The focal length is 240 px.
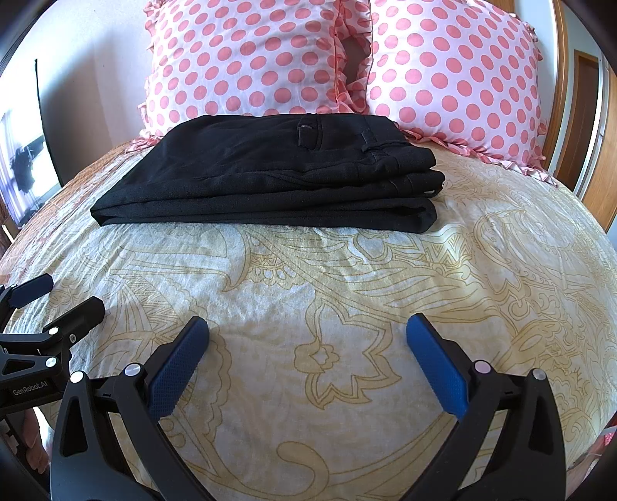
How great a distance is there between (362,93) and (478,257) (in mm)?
377

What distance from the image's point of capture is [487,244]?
0.150 m

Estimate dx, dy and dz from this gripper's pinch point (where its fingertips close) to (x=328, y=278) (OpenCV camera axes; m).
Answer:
(0.010, -0.021, 0.001)

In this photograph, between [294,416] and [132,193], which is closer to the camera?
[294,416]

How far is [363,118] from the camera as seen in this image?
0.897 feet

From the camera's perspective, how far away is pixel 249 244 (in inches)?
5.92

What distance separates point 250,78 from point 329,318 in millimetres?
399

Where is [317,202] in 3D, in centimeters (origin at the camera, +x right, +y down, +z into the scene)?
(0.6, -3.2, 15.5)

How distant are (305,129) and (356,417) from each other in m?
0.256

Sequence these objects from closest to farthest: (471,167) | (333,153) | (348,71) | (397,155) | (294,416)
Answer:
1. (294,416)
2. (397,155)
3. (333,153)
4. (471,167)
5. (348,71)

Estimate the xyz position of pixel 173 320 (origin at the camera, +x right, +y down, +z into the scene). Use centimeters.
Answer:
(-7.2, 3.7, 10.8)

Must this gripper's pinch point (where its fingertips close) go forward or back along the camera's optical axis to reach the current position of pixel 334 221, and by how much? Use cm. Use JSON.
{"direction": "forward", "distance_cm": 3.0}

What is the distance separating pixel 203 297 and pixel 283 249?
0.187 ft

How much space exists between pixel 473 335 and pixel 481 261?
0.061 m

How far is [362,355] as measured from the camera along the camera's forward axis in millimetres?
98

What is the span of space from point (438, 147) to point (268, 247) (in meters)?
0.344

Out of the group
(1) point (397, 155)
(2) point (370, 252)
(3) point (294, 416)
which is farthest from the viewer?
(1) point (397, 155)

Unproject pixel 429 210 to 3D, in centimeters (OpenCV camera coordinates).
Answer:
(8.6, -2.9, 15.2)

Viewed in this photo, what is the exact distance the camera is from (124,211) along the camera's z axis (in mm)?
162

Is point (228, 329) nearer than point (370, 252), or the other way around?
point (228, 329)

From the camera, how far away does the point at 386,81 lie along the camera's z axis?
313mm

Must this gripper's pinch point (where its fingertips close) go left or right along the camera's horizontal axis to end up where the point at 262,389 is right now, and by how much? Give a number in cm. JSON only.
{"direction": "left", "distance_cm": 2.0}

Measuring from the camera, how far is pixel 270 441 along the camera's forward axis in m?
0.070

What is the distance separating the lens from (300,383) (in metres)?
0.089

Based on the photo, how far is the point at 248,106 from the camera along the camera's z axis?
1.125ft

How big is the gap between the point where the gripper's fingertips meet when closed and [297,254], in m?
0.038

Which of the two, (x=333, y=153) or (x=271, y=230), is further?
(x=333, y=153)
